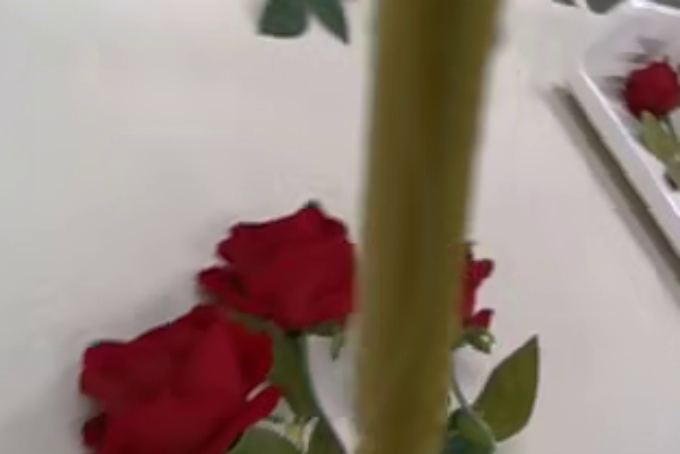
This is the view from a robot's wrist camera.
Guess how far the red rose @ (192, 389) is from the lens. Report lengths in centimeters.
33.3
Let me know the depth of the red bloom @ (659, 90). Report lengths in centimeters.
98.8
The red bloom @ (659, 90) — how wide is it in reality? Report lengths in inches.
2.4
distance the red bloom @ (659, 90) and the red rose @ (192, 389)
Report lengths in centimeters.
81.1
